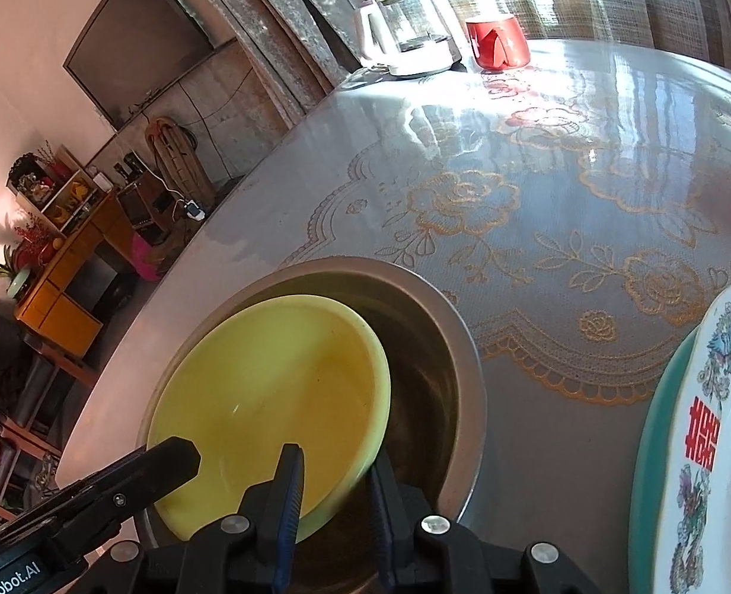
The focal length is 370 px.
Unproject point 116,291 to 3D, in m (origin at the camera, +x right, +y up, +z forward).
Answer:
(-1.983, 0.117, 2.450)

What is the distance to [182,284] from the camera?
0.372m

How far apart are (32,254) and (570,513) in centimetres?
307.9

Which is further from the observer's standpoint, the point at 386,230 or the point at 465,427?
the point at 386,230

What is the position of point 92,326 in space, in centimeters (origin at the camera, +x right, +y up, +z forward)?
(-195.0, -13.6, 208.5)

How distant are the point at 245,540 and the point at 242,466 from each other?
0.330 ft

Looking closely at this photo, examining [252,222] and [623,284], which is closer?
[623,284]

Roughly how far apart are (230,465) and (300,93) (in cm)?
126.8

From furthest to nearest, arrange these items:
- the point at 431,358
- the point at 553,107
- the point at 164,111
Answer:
the point at 164,111
the point at 553,107
the point at 431,358

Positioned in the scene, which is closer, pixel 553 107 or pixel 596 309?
pixel 596 309

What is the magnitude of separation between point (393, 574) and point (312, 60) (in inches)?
49.16

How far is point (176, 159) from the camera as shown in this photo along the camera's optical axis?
162.5 centimetres

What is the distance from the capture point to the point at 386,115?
457 millimetres

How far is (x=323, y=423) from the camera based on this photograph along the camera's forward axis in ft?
0.499

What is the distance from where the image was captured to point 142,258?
2125 millimetres

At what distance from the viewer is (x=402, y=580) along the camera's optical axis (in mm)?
58

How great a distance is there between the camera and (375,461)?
0.101 meters

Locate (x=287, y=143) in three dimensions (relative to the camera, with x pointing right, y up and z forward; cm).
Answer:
(-11.8, 24.9, 54.0)

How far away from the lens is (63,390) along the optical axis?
75.91 inches

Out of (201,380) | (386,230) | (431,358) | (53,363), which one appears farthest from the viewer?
(53,363)

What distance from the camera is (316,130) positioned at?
52.9cm

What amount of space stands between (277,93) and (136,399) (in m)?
1.225

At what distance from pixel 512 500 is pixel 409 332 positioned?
86 millimetres
